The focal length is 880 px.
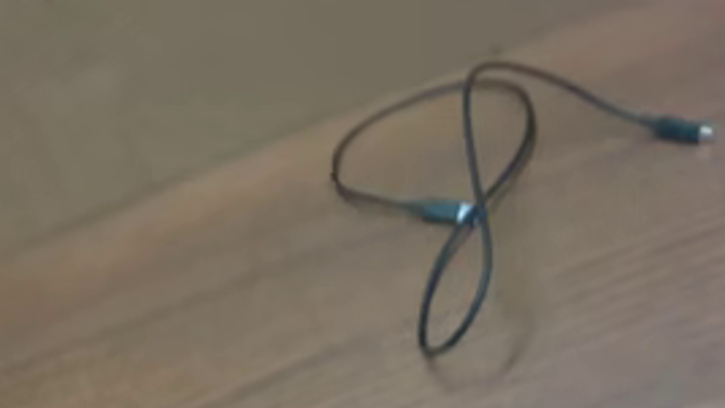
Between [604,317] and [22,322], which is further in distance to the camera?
[22,322]

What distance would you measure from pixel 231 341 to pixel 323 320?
65 millimetres

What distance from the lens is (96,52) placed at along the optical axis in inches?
27.24

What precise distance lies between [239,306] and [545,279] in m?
0.20

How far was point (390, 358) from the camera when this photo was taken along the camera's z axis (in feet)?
1.75

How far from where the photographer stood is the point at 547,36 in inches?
29.43

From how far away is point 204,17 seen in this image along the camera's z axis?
2.274 feet

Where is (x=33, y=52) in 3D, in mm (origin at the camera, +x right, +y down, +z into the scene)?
(-261, -123, 681)

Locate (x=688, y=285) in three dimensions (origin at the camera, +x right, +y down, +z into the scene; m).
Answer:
(0.167, 0.045, 0.513)

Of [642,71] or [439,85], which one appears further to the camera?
[439,85]

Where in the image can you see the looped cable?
(463, 206)

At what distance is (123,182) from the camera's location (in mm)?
759

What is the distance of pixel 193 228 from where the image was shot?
704mm

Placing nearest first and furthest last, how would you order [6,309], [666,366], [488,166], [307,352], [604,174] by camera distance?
[666,366]
[307,352]
[604,174]
[488,166]
[6,309]

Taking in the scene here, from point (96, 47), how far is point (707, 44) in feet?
1.43

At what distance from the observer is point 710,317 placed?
493 millimetres

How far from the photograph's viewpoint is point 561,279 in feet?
1.78

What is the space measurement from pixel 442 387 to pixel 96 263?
13.45 inches
